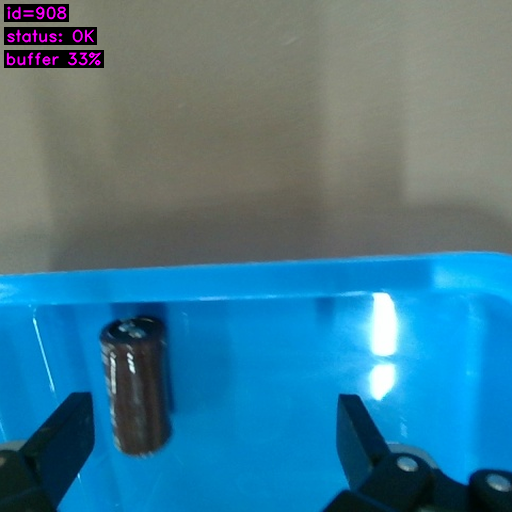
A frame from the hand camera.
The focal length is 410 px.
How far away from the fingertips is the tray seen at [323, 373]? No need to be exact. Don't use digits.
fifty-seven millimetres
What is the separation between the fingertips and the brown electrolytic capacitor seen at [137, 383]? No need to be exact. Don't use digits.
forty-two millimetres
